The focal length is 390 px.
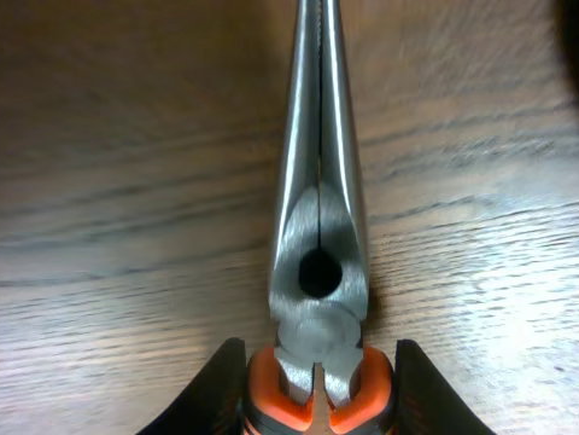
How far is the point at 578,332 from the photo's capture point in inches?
3.85

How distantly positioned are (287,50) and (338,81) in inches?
0.62

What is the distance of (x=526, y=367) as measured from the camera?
0.341 ft

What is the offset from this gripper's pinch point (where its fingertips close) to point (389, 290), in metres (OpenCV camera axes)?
(0.018, -0.016, 0.002)

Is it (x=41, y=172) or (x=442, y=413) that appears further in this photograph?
(x=41, y=172)

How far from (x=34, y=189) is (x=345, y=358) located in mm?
80

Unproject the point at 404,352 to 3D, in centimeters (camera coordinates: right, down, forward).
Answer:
(2.5, 2.9, 8.2)

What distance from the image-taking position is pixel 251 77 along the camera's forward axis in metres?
0.079

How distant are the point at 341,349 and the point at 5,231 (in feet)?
0.279

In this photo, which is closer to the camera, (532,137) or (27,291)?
(532,137)

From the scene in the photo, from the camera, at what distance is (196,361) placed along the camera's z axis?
11.2 cm

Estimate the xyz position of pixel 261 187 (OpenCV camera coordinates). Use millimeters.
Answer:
(-6, -7, 89)

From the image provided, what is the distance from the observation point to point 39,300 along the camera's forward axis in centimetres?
10.7

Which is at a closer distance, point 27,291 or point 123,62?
point 123,62

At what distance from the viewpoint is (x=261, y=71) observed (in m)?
0.079

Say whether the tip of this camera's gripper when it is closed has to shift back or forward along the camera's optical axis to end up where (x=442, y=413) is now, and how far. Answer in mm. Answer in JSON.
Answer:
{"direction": "back", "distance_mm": 35}

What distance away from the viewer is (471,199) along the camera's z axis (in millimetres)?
85

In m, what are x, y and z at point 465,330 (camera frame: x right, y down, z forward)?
(0.046, 0.030, 0.100)

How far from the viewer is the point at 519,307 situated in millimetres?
96

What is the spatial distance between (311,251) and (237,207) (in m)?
0.024

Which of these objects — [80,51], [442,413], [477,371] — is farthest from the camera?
[477,371]

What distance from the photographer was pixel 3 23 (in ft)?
0.261

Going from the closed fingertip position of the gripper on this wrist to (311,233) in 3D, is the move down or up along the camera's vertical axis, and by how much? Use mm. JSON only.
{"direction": "up", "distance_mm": 31}

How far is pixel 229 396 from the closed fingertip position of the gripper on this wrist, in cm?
2.7

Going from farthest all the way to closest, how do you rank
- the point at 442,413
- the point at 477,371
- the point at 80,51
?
the point at 477,371
the point at 80,51
the point at 442,413

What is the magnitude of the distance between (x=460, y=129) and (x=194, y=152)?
0.057 metres

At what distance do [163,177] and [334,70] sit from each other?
0.046 meters
